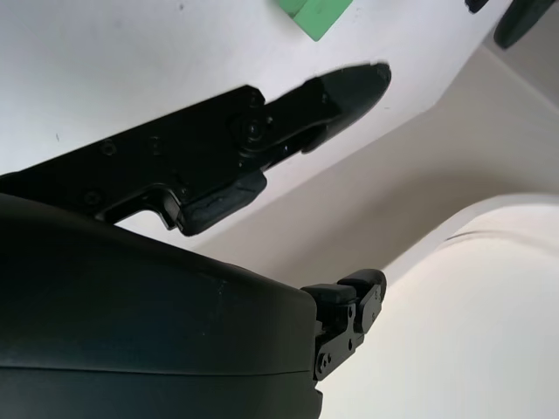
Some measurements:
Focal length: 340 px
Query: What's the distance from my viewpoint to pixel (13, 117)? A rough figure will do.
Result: 24 cm
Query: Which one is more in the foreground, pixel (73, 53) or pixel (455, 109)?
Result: Pixel (73, 53)
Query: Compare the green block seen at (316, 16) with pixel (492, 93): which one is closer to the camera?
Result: The green block seen at (316, 16)
